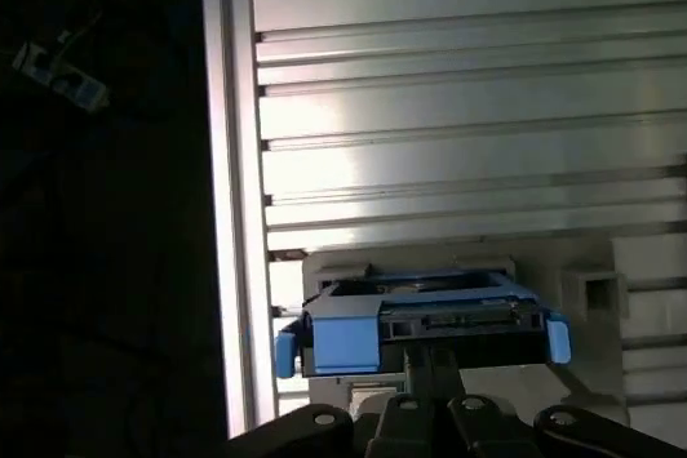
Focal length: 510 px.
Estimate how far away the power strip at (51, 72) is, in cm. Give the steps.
Actual size ≈ 24.4 cm
Opposite edges: (18, 52), (107, 105)
Apparent size = sqrt((107 - 18)^2 + (105 - 52)^2) = 104 px
Depth = focal length * actual size / apparent size = 510 * 24.4 / 104 = 119.7 cm
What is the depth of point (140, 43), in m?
1.208
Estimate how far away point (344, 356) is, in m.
0.203
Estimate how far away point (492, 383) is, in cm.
34.5
